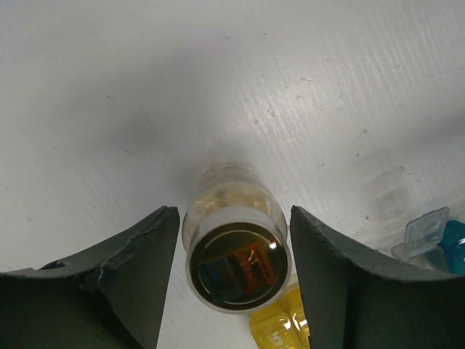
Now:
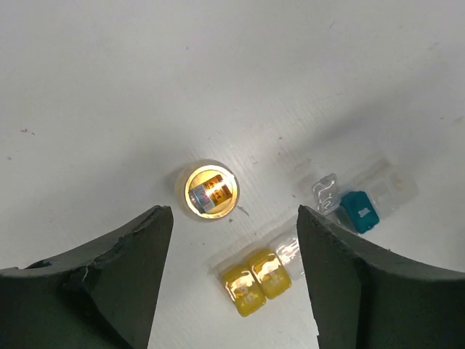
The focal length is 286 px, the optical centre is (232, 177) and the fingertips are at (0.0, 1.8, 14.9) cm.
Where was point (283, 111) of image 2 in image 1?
[379, 87]
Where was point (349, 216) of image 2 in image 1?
[448, 261]
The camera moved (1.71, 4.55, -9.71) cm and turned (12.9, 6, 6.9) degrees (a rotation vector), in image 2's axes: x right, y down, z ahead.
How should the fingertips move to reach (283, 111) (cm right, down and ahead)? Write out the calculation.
Same point in image 1: (379, 87)
Lens distortion: small
Without the rotation = (379, 87) rotated by (-12.9, -6, -6.9) degrees = (330, 143)
Shift in x = 330 − 283 = 47 px
Pixels from centre = 330 − 232 = 98 px
Depth = (focal length × move right − pixels from centre × move ahead) ÷ shift = (286 × 1.71 − 98 × (-9.71)) ÷ 47 = (489.06 − (-951.58)) ÷ 47 = 1440.64 ÷ 47 = 30.7 cm
Right of the camera = (x − centre x) × depth ÷ focal length = (283 − 232) × 30.7 ÷ 286 = 5.5 cm
Down from the camera = (y − centre y) × depth ÷ focal length = (111 − 177) × 30.7 ÷ 286 = -7.1 cm
From the fingertips = (right, down, depth) − fingertips = (5.5, -7.1, 30.7) − (0.0, 1.8, 14.9) = (5.5, -8.9, 15.8) cm
Is that point where the fingertips would close? no
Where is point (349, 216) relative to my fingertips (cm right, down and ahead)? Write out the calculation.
Same point in image 1: (448, 261)
Lens distortion: small
Without the rotation = (448, 261) rotated by (-12.9, -6, -6.9) degrees = (432, 301)
Shift in y = 301 − 216 = 85 px
Pixels from centre = 301 − 177 = 124 px
Depth = (focal length × move down − pixels from centre × move ahead) ÷ shift = (286 × 4.55 − 124 × (-9.71)) ÷ 85 = (1301.3 − (-1204.04)) ÷ 85 = 2505.34 ÷ 85 = 29.5 cm
Right of the camera = (x − centre x) × depth ÷ focal length = (349 − 232) × 29.5 ÷ 286 = 12.1 cm
Down from the camera = (y − centre y) × depth ÷ focal length = (216 − 177) × 29.5 ÷ 286 = 4.0 cm
From the fingertips = (right, down, depth) − fingertips = (12.1, 4.0, 29.5) − (0.0, 1.8, 14.9) = (12.1, 2.2, 14.6) cm
Is that point where the fingertips would close? no
